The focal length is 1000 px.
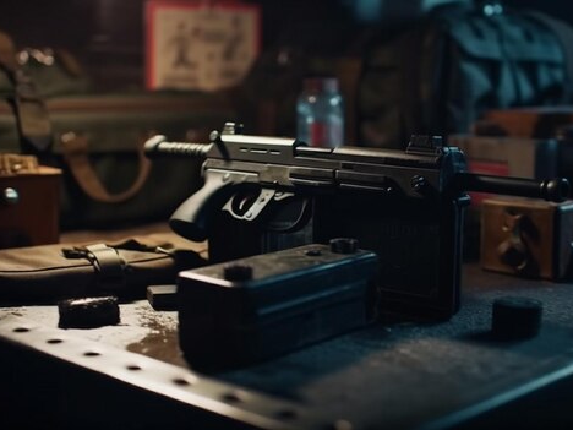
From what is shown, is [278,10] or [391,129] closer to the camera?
[391,129]

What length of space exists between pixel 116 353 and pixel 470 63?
3.95 ft

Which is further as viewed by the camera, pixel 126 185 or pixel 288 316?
pixel 126 185

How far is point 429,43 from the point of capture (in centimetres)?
209

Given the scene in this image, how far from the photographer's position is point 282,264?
117 cm

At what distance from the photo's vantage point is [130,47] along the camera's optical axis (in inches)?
104

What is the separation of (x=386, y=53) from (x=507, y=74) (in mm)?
268

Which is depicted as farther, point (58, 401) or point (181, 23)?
point (181, 23)

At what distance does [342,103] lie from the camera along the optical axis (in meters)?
2.24

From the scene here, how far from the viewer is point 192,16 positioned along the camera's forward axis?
2619 mm

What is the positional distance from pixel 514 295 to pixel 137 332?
57 centimetres

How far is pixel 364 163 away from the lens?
1.34 metres

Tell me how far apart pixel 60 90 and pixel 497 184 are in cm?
118

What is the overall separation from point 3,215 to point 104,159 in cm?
41

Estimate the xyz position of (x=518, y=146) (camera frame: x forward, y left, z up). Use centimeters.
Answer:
(177, -42, 12)

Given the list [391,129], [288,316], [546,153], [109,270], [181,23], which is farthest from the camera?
[181,23]

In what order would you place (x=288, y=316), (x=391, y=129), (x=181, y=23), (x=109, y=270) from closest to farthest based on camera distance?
(x=288, y=316) → (x=109, y=270) → (x=391, y=129) → (x=181, y=23)

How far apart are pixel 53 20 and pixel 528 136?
1262mm

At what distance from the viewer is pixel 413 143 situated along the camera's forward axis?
1.31 meters

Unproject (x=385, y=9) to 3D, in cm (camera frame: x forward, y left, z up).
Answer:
(241, -24, 50)

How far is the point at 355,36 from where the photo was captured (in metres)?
2.32

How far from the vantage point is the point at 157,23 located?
2606 mm

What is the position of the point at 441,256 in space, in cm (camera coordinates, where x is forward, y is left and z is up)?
(131, -20, -6)
